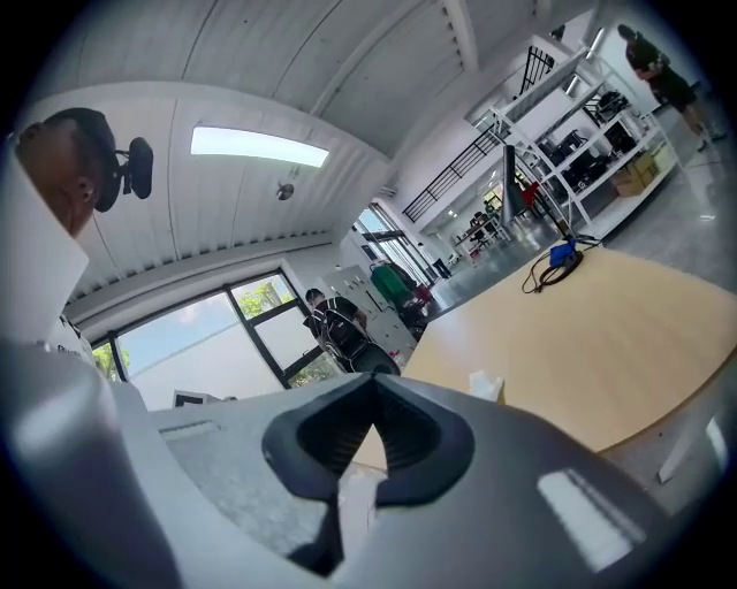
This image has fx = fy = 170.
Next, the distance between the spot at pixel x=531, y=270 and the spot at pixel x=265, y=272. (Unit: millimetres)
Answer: 2920 millimetres.
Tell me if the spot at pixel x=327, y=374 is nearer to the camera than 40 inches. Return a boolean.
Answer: False
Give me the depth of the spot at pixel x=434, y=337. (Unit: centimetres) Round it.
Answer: 89 centimetres.
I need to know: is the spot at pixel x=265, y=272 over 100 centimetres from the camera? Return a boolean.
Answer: True
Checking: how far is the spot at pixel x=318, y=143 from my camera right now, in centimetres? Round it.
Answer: 143 centimetres.
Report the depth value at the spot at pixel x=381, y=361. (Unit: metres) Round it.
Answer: 1.28 metres.
